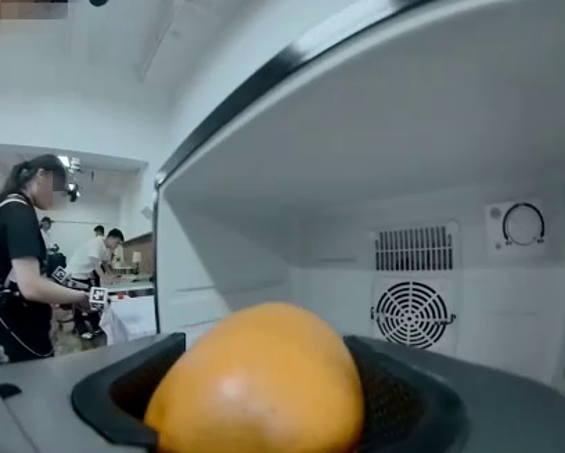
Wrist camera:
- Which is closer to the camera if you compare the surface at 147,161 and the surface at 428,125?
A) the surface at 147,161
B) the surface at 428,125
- B
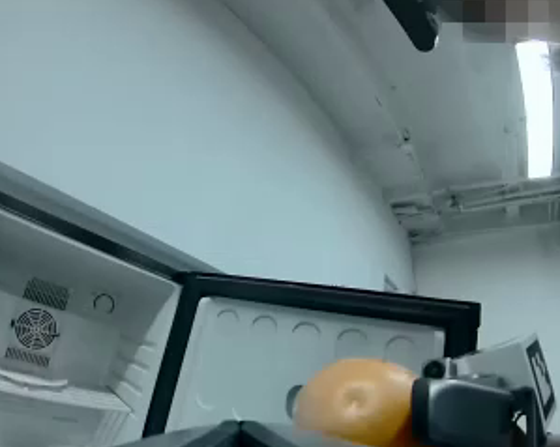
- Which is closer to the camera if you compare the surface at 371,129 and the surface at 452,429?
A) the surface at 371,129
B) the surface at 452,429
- B
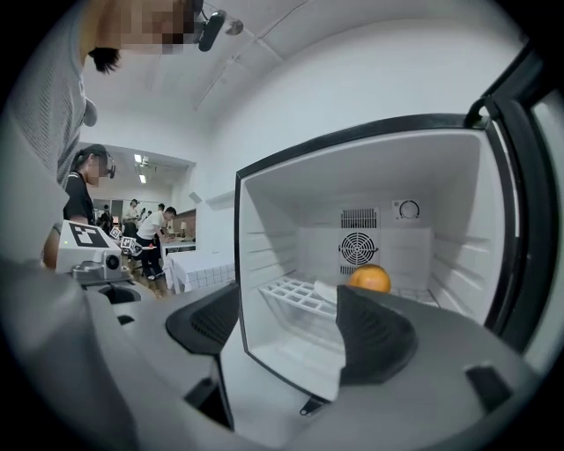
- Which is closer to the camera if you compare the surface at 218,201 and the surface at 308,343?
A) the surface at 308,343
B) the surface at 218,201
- A
